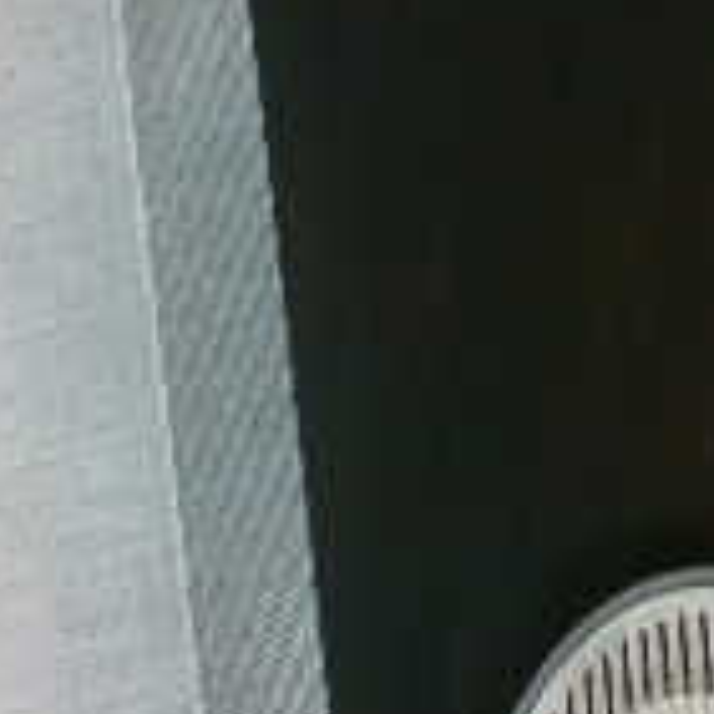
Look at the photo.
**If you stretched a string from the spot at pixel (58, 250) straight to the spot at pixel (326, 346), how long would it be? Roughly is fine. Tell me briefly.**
About 0.09 m.

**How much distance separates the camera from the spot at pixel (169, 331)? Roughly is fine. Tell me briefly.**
About 0.41 m.

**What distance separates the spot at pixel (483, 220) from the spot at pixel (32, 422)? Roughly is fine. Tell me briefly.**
I get 0.15 m.

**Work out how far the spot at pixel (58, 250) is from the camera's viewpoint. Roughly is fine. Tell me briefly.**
0.41 m, roughly.

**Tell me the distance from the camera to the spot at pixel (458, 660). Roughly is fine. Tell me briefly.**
Its depth is about 0.40 m.

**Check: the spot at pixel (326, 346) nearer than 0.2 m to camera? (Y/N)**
N

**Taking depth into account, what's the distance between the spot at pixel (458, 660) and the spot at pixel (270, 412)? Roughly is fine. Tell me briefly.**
It comes to 0.08 m.

